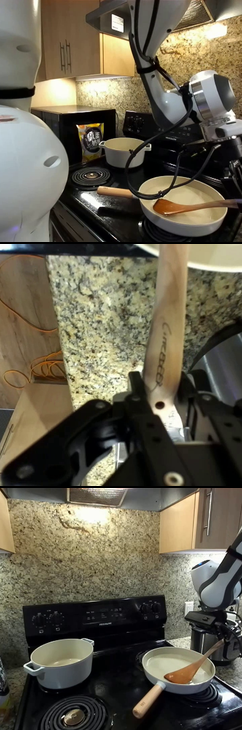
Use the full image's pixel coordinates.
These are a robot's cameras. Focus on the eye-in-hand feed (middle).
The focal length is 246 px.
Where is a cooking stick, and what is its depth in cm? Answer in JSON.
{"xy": [166, 342], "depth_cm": 14.6}
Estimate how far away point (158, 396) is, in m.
0.15
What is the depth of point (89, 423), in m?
0.11
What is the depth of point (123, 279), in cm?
32.2
